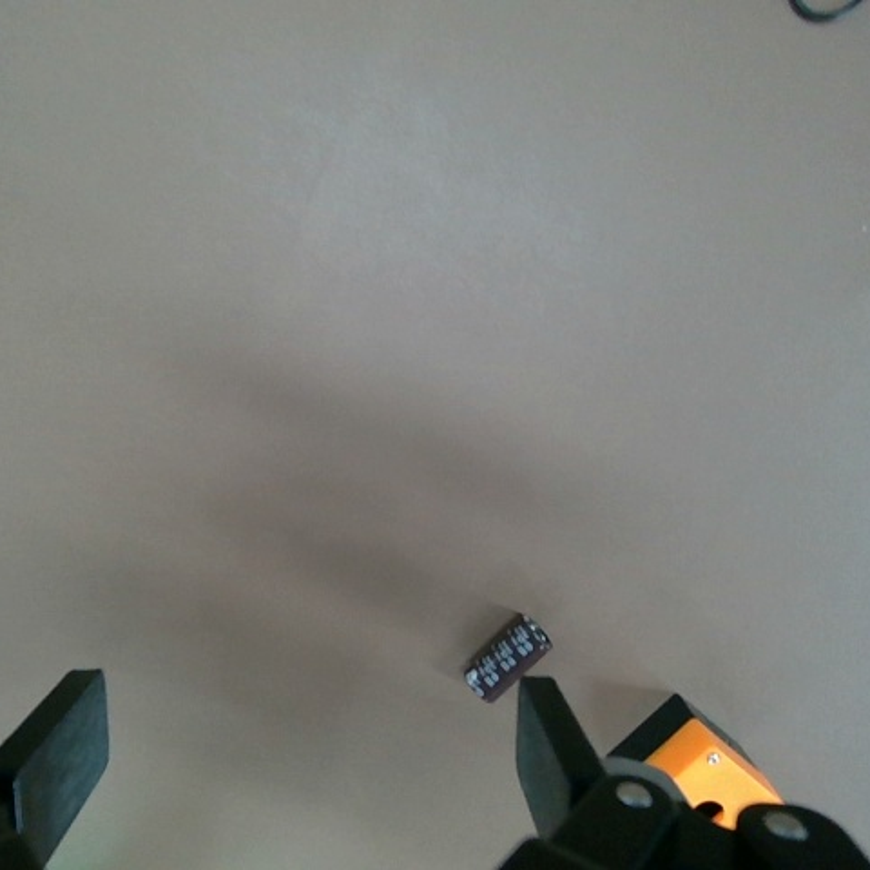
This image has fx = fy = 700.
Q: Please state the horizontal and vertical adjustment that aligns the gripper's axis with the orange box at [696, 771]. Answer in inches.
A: right: 9.2 / down: 7.6
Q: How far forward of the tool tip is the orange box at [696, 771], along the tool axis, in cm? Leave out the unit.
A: 27.3
